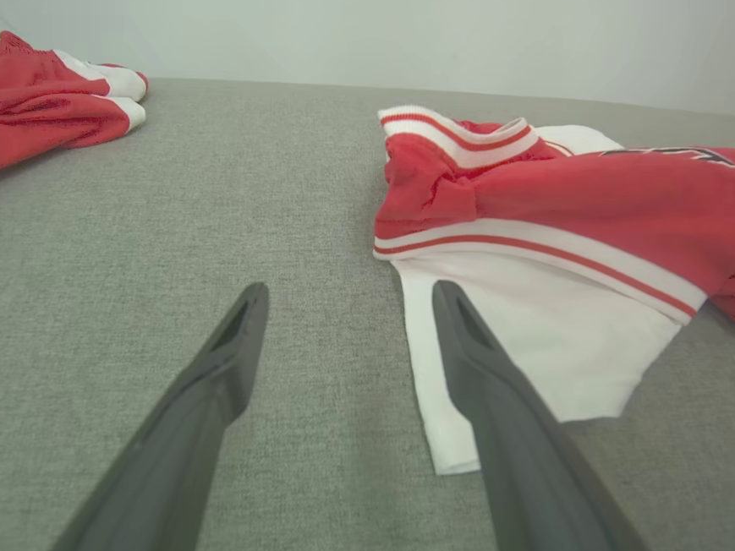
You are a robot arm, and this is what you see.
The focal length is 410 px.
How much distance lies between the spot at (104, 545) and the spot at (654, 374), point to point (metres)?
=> The distance is about 0.209 metres.
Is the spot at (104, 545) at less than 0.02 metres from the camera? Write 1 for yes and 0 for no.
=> 0
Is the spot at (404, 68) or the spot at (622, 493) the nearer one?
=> The closer one is the spot at (622, 493).
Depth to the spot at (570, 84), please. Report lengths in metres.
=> Approximately 0.636 metres.
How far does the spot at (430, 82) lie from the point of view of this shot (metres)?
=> Approximately 0.600 metres.
